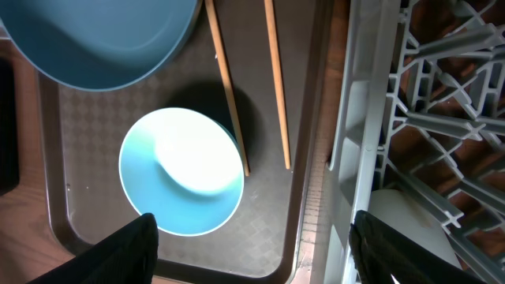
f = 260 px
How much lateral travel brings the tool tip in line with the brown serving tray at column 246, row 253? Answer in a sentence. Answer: The arm's lateral step to align the jaws with the brown serving tray is 0.2 inches left.
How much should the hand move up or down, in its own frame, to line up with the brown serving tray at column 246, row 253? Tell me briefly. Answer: It's 6.3 inches down.
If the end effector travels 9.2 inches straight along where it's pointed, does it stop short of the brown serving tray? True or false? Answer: False
